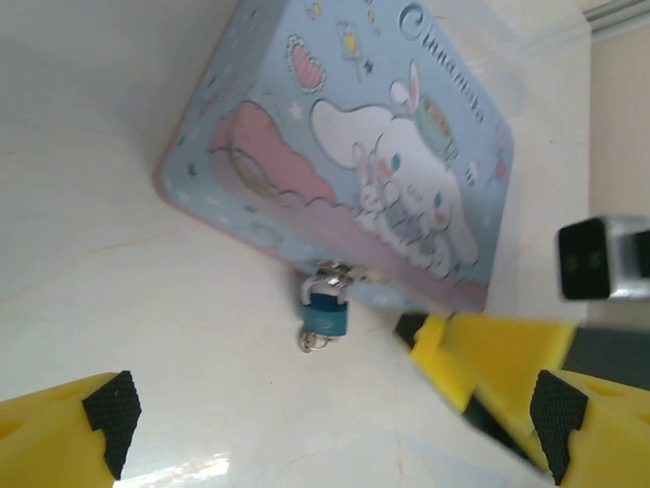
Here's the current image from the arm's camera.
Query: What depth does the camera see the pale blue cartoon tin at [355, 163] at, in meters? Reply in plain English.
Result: The pale blue cartoon tin at [355, 163] lies at roughly 0.157 meters from the camera.
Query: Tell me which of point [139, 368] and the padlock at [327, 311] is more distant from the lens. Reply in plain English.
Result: Of the pair point [139, 368] and the padlock at [327, 311], the one farther out is the padlock at [327, 311].
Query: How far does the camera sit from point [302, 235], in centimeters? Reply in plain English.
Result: Point [302, 235] is at a depth of 15.7 centimeters.
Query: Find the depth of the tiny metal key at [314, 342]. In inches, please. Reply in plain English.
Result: The depth of the tiny metal key at [314, 342] is 9.1 inches.
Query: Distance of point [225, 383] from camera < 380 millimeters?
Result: yes
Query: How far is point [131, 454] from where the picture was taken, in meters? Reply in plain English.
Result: The camera is separated from point [131, 454] by 0.168 meters.
